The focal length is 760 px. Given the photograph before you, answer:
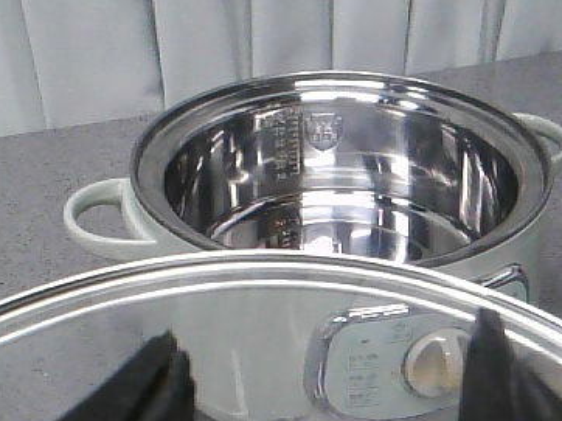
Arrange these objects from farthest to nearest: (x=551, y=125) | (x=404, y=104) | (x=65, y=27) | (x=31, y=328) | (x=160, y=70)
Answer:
(x=160, y=70), (x=65, y=27), (x=404, y=104), (x=551, y=125), (x=31, y=328)

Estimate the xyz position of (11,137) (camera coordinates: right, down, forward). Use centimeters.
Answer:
(-25.8, -7.0, 76.3)

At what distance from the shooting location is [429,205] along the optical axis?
51.3 cm

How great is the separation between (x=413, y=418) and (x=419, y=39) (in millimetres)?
595

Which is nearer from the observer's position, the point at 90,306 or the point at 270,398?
the point at 90,306

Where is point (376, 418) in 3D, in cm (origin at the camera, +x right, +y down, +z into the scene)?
(4.7, 10.2, 36.7)

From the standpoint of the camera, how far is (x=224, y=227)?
51.1 centimetres

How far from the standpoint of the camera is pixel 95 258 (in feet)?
1.92

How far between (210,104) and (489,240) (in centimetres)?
21.8

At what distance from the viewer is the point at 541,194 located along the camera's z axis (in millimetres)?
390

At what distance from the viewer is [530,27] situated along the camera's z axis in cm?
92.1

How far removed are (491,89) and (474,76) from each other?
3.9 cm

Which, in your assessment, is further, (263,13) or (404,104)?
(263,13)

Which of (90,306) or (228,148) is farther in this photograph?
(228,148)

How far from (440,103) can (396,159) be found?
1.97 inches

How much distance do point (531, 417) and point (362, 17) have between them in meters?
0.78

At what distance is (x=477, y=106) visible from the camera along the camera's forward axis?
48.7 cm

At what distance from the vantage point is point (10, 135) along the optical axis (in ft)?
2.51

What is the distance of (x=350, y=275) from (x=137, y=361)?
16.9cm

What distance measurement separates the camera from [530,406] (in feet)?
0.32

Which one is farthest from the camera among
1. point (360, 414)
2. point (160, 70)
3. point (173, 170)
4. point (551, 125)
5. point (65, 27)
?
point (160, 70)

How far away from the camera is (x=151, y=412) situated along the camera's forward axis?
0.10 m

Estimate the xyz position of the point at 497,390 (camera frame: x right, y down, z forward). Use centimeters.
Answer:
(3.2, 2.7, 11.0)
